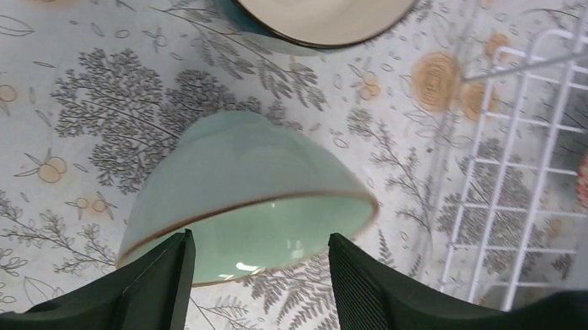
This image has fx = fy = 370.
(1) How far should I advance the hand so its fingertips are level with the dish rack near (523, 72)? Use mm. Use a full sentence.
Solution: In the pointing direction, the distance still to close between the jaws and the dish rack near (523, 72) is 142 millimeters.
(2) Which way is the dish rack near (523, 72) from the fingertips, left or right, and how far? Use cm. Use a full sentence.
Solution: The left/right displacement of the dish rack near (523, 72) relative to the tool tip is 18.1 centimeters to the right.
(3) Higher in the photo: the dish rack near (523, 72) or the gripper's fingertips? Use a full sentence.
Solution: In the photo, the dish rack near (523, 72) appears higher than the gripper's fingertips.
